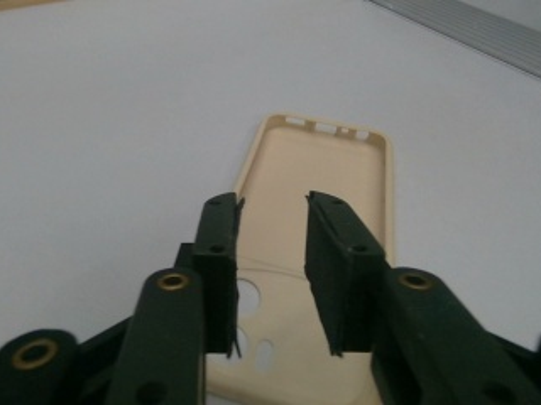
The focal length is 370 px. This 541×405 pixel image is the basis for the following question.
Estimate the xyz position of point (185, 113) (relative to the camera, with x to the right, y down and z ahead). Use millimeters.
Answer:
(-58, -59, 242)

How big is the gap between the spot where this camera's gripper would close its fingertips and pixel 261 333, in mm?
56

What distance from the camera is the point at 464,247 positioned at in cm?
19.0

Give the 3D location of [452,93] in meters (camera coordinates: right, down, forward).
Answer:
(0.137, -0.083, 0.293)

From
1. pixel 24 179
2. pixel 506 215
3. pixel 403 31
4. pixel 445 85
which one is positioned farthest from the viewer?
pixel 403 31

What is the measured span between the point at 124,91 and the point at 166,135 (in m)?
0.06

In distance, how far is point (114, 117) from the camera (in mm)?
231

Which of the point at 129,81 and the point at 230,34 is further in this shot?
the point at 230,34

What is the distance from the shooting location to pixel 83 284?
15.1 centimetres

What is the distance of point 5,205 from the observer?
174 millimetres

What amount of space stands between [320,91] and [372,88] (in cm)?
4.2

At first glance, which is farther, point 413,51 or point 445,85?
point 413,51

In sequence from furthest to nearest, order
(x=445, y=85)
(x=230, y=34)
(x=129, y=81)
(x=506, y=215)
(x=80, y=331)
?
(x=230, y=34) > (x=445, y=85) > (x=129, y=81) > (x=506, y=215) > (x=80, y=331)

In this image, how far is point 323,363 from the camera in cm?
14.2

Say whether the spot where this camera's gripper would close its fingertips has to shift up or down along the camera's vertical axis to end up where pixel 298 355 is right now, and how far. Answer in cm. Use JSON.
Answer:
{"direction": "down", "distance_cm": 5.2}

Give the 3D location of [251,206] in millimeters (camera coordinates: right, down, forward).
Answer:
(-11, 2, 192)

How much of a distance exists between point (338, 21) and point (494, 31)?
151mm

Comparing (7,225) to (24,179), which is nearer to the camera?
(7,225)

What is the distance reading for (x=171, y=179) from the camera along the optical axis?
19.9 centimetres

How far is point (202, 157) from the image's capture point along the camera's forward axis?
21.3 centimetres

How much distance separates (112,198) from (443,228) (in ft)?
0.56

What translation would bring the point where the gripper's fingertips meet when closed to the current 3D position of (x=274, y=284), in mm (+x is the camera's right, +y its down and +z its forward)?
(3, 29, 49)

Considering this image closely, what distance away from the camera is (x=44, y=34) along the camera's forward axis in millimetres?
298

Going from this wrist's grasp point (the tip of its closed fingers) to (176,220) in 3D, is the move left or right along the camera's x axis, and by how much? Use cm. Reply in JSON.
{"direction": "left", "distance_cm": 4.6}

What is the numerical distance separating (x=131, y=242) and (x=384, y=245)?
122 millimetres

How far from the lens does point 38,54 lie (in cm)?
27.5

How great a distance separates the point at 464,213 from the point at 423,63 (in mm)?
173
